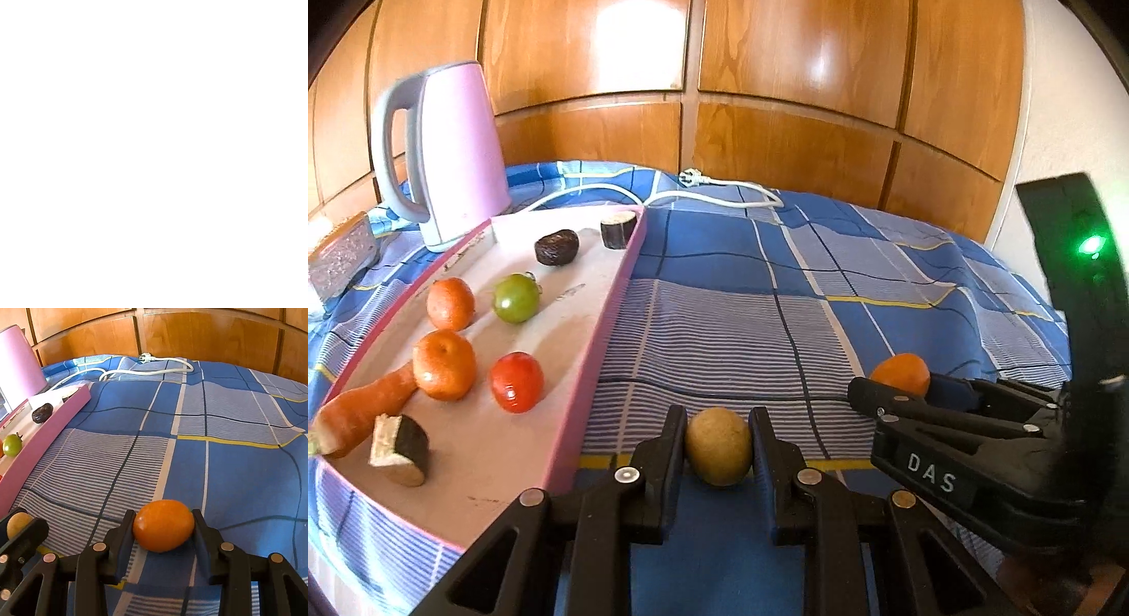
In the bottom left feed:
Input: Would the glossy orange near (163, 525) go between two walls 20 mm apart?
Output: no
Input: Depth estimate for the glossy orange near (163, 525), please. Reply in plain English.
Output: That's 95 mm.
